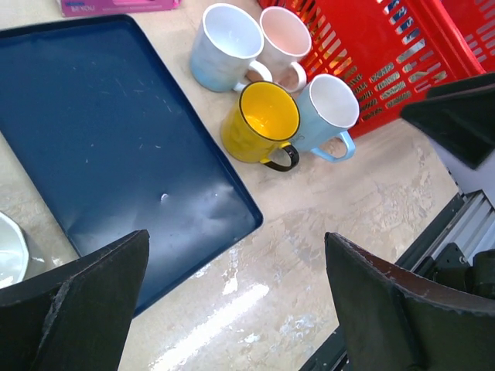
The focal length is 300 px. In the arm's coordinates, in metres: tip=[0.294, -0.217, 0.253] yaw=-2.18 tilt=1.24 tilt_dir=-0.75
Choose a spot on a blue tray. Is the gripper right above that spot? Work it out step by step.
Blue tray: pixel (116, 150)
Going straight down, the gripper lands at: (165, 277)
Gap right in the image ≈ -0.075 m
Gap up in the image ≈ 0.150 m
Image right, in the arm's axes = (cos(yaw), sin(yaw)) = (cos(-2.18), sin(-2.18)) = (-0.572, -0.820)
Image up, in the arm's axes = (-sin(yaw), cos(yaw)) = (0.820, -0.572)
Move = gap right × image right + gap up × image up = -0.075 × (-0.572, -0.820) + 0.150 × (0.820, -0.572) = (0.166, -0.024) m
New position = tip + move = (0.294, -0.217) + (0.166, -0.024) = (0.460, -0.241) m
Length of the move = √(0.166² + (-0.024)²) = 0.168 m
Lined up (within 0.02 m)? 0.168 ≥ 0.02, so no
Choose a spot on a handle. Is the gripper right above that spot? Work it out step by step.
Handle: pixel (344, 135)
Going straight down, the gripper lands at: (165, 277)
Gap right in the image ≈ 0.204 m
Gap up in the image ≈ 0.183 m
Image right, in the arm's axes = (cos(yaw), sin(yaw)) = (cos(-2.18), sin(-2.18)) = (-0.572, -0.820)
Image up, in the arm's axes = (-sin(yaw), cos(yaw)) = (0.820, -0.572)
Move = gap right × image right + gap up × image up = 0.204 × (-0.572, -0.820) + 0.183 × (0.820, -0.572) = (0.033, -0.272) m
New position = tip + move = (0.294, -0.217) + (0.033, -0.272) = (0.327, -0.489) m
Length of the move = √(0.033² + (-0.272)²) = 0.274 m
Lined up (within 0.02 m)? 0.274 ≥ 0.02, so no
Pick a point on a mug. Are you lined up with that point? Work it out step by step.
Mug: pixel (229, 42)
Going straight down, the gripper lands at: (165, 277)
Gap right in the image ≈ 0.050 m
Gap up in the image ≈ 0.329 m
Image right, in the arm's axes = (cos(yaw), sin(yaw)) = (cos(-2.18), sin(-2.18)) = (-0.572, -0.820)
Image up, in the arm's axes = (-sin(yaw), cos(yaw)) = (0.820, -0.572)
Move = gap right × image right + gap up × image up = 0.050 × (-0.572, -0.820) + 0.329 × (0.820, -0.572) = (0.241, -0.229) m
New position = tip + move = (0.294, -0.217) + (0.241, -0.229) = (0.535, -0.446) m
Length of the move = √(0.241² + (-0.229)²) = 0.332 m
Lined up (within 0.02 m)? 0.332 ≥ 0.02, so no
